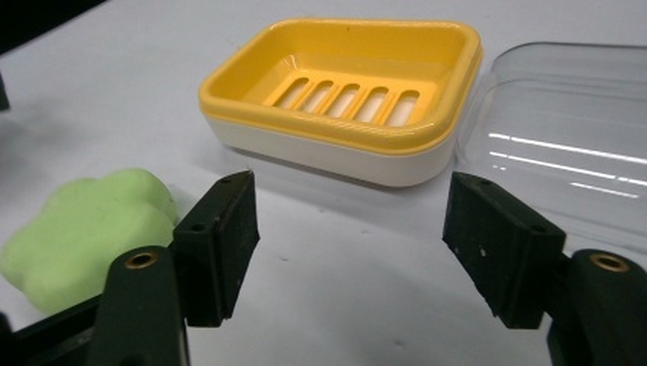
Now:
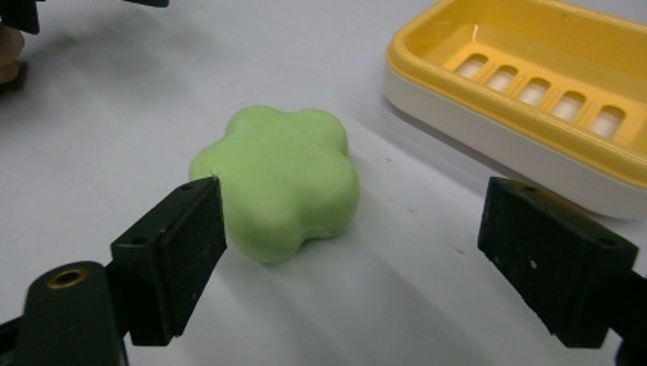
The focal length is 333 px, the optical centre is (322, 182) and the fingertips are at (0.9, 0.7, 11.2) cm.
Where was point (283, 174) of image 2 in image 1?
[76, 237]
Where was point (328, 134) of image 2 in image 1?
[129, 188]
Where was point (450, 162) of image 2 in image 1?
[281, 180]
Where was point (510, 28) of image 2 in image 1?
[319, 49]
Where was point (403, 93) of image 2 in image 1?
[227, 133]
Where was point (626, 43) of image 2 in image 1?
[398, 38]
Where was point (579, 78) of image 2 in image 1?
[381, 75]
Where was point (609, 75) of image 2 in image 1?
[401, 66]
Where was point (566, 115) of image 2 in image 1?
[376, 107]
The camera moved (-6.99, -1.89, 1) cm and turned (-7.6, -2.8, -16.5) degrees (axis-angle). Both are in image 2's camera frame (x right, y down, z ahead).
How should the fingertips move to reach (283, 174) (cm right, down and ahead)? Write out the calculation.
Same point in image 1: (76, 237)
Lens distortion: small
With the camera's turn undone = (76, 237) rotated by (7.6, 2.8, 16.5) degrees = (101, 125)
Parallax in x = 101 - 283 = -182 px
Pixels from centre = 101 - 322 = -221 px
Depth = (focal length * move right - pixels from centre * move ahead) / parallax = (333 * (-6.99) - (-221) * 1) / (-182) = (-2327.67 - (-221)) / (-182) = -2106.67 / (-182) = 11.6 cm
Right of the camera = (x - centre x) * depth / focal length = (283 - 322) * 11.6 / 333 = -1.4 cm
Down from the camera = (y - centre y) * depth / focal length = (174 - 182) * 11.6 / 333 = -0.3 cm
From the fingertips = (right, down, depth) - fingertips = (-1.4, -0.3, 11.6) - (0.9, 0.7, 11.2) = (-2.3, -1.0, 0.4) cm
Between the fingers? maybe
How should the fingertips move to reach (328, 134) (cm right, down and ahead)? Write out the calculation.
Same point in image 1: (129, 188)
Lens distortion: small
With the camera's turn undone = (129, 188) rotated by (7.6, 2.8, 16.5) degrees = (159, 92)
Parallax in x = 159 - 328 = -169 px
Pixels from centre = 159 - 322 = -163 px
Depth = (focal length * move right - pixels from centre * move ahead) / parallax = (333 * (-6.99) - (-163) * 1) / (-169) = (-2327.67 - (-163)) / (-169) = -2164.67 / (-169) = 12.8 cm
Right of the camera = (x - centre x) * depth / focal length = (328 - 322) * 12.8 / 333 = 0.2 cm
Down from the camera = (y - centre y) * depth / focal length = (134 - 182) * 12.8 / 333 = -1.8 cm
From the fingertips = (right, down, depth) - fingertips = (0.2, -1.8, 12.8) - (0.9, 0.7, 11.2) = (-0.7, -2.5, 1.6) cm
Between the fingers? no
